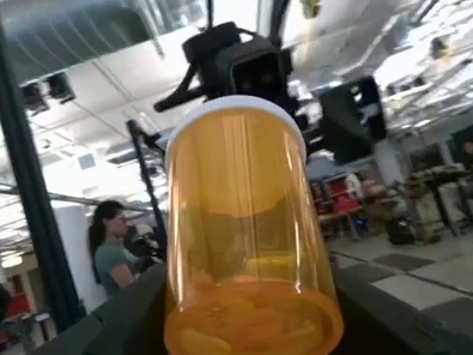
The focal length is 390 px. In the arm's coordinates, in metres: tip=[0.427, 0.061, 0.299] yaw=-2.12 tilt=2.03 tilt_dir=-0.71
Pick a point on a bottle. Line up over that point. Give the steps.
Bottle: at (248, 235)
Where the gripper would land: (251, 273)
Gap right in the image ≈ 0.000 m
Gap up in the image ≈ -0.021 m (measured in the arm's xy plane; from this camera angle, the point appears above the landing spot)
Image right, in the arm's axes = (cos(yaw), sin(yaw)) = (cos(-2.12), sin(-2.12)) = (-0.522, -0.853)
Image up, in the arm's axes = (-sin(yaw), cos(yaw)) = (0.853, -0.522)
Move = gap right × image right + gap up × image up = 0.000 × (-0.522, -0.853) + (-0.021) × (0.853, -0.522) = (-0.018, 0.011) m
Goal = tip + move = (0.427, 0.061) + (-0.018, 0.011) = (0.409, 0.072) m
Length of the move = √((-0.018)² + 0.011²) = 0.021 m
Lined up before moving (within 0.02 m)? 0.021 ≥ 0.02, so no
